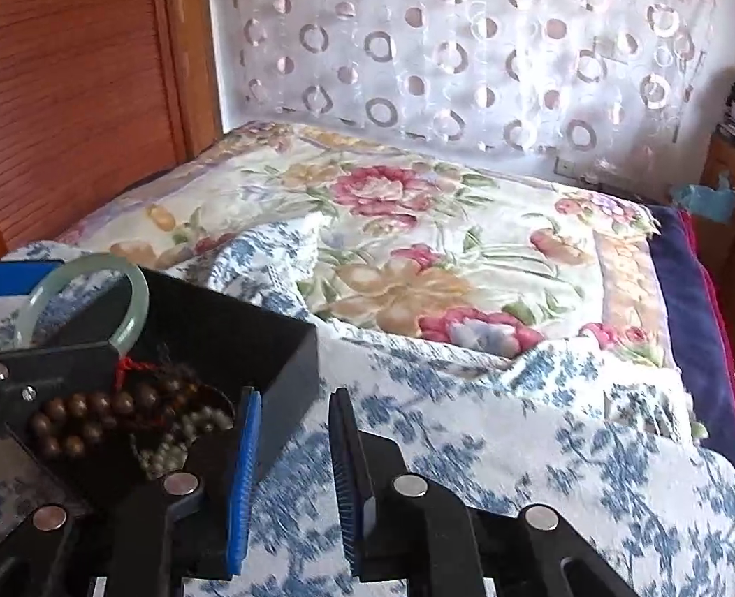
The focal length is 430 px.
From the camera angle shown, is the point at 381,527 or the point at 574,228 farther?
the point at 574,228

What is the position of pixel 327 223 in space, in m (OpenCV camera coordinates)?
(-0.088, -0.168, 0.949)

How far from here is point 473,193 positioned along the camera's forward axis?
1.106 m

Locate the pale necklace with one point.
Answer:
[186,433]

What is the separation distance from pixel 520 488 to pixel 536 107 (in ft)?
6.202

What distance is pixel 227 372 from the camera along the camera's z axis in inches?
9.10

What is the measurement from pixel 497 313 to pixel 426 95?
144.9 centimetres

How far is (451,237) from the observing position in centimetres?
93.8

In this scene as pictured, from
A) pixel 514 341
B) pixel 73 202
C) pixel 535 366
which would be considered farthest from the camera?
pixel 73 202

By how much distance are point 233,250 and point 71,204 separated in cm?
56.3

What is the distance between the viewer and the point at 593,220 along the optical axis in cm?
103.4

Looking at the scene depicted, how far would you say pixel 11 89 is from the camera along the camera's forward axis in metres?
0.612

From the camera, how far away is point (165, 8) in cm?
95.4

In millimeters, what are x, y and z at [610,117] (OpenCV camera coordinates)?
(1109, -774, 1562)

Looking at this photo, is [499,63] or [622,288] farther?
[499,63]

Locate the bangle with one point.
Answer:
(133, 308)

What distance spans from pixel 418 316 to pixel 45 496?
60.0 cm

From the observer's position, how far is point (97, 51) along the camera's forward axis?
810mm

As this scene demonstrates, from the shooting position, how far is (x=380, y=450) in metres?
0.095

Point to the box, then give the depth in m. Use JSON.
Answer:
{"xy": [277, 385], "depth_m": 0.173}
